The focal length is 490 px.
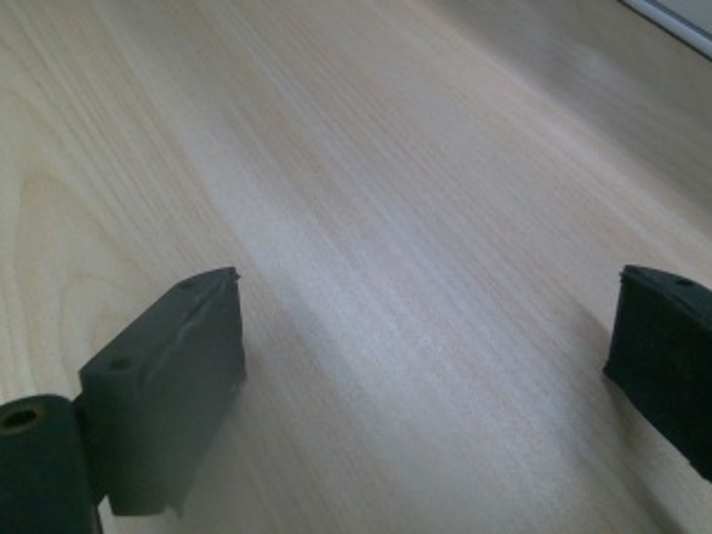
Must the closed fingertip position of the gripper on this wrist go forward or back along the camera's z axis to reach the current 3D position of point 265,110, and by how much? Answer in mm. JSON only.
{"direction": "forward", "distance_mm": 29}

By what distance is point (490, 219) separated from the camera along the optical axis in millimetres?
118

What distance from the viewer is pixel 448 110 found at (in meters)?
0.14

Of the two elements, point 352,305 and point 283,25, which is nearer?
point 352,305

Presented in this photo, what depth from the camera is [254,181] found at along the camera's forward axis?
128mm

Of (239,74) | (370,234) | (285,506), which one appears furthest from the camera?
(239,74)

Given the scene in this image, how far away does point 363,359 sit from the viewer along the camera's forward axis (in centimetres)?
10.3

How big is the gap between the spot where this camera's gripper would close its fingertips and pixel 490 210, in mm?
28

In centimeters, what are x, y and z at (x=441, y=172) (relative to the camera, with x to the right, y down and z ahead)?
(2.3, -2.5, 12.6)

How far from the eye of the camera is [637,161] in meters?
0.12

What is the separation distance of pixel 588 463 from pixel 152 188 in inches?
4.73

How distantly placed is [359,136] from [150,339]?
8.6cm

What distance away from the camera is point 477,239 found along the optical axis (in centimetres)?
11.5

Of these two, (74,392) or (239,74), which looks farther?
(239,74)

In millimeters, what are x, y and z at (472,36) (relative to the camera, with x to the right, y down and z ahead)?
(37, -73, 151)

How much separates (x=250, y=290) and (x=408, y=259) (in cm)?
3.7

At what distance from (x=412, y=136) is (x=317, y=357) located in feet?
0.22

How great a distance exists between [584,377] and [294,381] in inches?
2.36

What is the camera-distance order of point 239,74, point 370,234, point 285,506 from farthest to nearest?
1. point 239,74
2. point 370,234
3. point 285,506

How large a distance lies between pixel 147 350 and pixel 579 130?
4.75 inches

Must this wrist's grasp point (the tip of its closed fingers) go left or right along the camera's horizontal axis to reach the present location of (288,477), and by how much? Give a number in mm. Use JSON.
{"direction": "left", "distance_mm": 28}

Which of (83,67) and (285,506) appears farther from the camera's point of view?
(83,67)

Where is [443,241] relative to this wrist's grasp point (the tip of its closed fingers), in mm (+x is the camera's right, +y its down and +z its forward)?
(6, -13, 4)

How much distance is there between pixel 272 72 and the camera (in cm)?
14.9

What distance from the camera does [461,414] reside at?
0.10 meters

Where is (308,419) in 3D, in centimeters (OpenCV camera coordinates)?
(-0.9, 3.1, 9.8)

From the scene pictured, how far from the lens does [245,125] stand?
138mm
